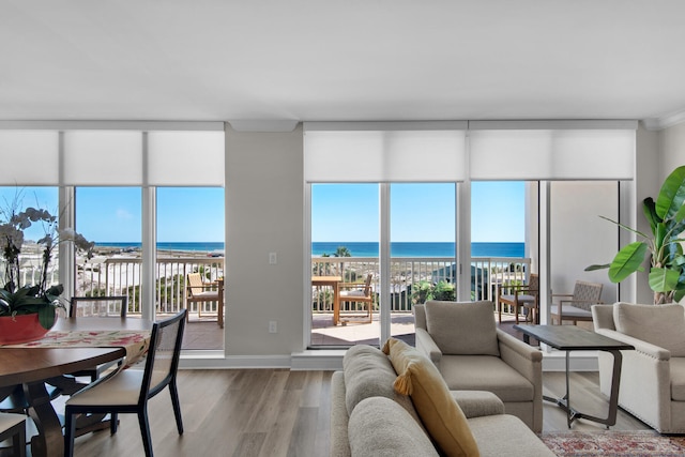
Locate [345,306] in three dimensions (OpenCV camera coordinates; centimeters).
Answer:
(3, 94, 488)

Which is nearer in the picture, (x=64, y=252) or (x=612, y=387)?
(x=612, y=387)

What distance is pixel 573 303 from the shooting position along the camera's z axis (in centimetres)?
451

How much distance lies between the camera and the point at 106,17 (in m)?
2.29

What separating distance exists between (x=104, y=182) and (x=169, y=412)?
8.19ft

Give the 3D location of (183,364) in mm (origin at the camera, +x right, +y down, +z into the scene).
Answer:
(-1647, 1409, 4207)

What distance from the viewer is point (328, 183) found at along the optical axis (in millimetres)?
4395

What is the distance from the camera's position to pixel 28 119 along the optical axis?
414 cm

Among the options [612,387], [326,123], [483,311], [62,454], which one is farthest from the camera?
[326,123]

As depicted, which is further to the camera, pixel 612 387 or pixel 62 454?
pixel 612 387

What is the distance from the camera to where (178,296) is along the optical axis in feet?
16.7

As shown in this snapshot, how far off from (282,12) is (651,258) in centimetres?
425

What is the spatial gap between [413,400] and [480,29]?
6.88 ft

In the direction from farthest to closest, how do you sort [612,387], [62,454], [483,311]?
[483,311]
[612,387]
[62,454]

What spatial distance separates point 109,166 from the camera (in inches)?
168

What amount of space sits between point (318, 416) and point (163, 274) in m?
2.80

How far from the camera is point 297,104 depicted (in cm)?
372

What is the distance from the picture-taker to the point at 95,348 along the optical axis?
89.3 inches

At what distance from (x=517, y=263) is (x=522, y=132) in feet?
5.22

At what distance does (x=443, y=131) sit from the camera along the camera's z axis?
4.21 m

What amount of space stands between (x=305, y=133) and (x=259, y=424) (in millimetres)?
2764

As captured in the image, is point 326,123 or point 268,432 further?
point 326,123

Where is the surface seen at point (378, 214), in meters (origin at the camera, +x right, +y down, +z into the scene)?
(0.39, -0.15, 4.45)
